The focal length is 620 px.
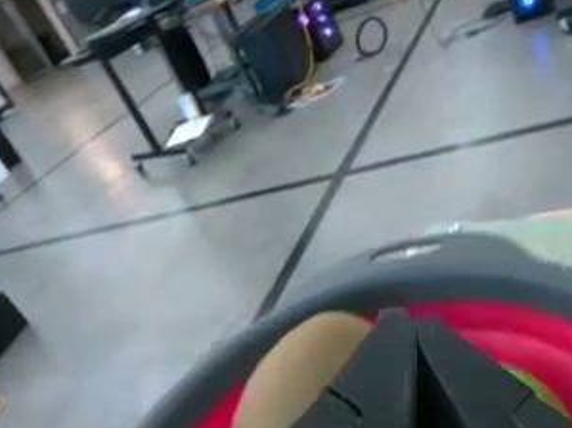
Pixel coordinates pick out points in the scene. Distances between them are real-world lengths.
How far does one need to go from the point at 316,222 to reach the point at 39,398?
1.259 metres

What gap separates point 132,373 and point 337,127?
1808mm

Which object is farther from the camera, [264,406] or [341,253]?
[341,253]

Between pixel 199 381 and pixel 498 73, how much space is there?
3.260 metres

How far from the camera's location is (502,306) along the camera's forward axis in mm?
226

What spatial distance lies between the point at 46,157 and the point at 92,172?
84.0cm

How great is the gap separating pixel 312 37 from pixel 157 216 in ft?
6.188

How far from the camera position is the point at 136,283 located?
9.383ft

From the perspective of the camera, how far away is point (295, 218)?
2754 millimetres

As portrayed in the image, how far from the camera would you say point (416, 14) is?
471.6 cm

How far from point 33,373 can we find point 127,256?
2.508 feet

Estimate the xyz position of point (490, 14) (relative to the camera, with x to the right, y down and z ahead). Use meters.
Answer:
(1.353, -1.318, 3.984)

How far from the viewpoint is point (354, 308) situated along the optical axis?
256 mm

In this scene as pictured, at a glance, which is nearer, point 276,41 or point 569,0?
point 569,0

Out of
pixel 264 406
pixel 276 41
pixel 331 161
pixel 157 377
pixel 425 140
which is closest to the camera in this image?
pixel 264 406

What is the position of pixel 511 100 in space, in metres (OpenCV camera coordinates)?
(1.070, -0.539, 2.844)

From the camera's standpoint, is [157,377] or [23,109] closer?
[157,377]

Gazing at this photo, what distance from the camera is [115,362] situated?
237.1cm

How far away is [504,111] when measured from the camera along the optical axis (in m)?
2.787

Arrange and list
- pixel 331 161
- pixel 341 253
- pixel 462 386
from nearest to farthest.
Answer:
1. pixel 462 386
2. pixel 341 253
3. pixel 331 161

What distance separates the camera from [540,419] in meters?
0.065

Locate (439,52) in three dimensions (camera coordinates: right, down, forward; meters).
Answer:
(0.963, -1.010, 3.817)

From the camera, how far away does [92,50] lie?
142.73 inches
